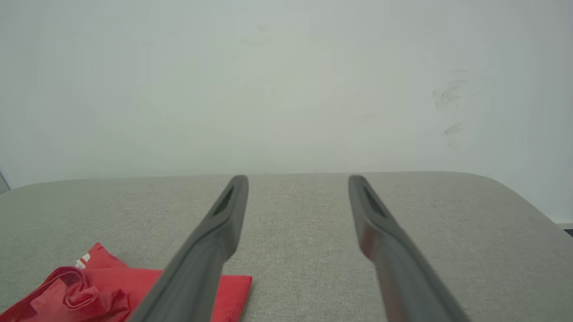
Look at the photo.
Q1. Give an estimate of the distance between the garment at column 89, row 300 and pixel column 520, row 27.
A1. Around 0.852 metres.

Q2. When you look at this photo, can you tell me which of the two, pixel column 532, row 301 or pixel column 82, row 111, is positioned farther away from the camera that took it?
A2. Pixel column 82, row 111 is further.

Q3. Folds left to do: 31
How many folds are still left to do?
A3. There are 31 folds left to do.

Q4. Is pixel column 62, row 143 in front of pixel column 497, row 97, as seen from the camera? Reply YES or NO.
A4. NO.

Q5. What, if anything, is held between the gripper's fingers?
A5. Nothing, the gripper is empty

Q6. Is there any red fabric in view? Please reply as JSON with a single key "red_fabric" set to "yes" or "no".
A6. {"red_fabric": "yes"}

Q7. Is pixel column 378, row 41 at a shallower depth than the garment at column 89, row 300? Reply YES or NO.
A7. NO.

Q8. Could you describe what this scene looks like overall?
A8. Two dark gripper fingers reach out over a plain grey surface with a pale wall behind it. A crumpled piece of red fabric lies at the lower left, partly hidden by one of the fingers. The wall has a few faint scuff marks on its right side.

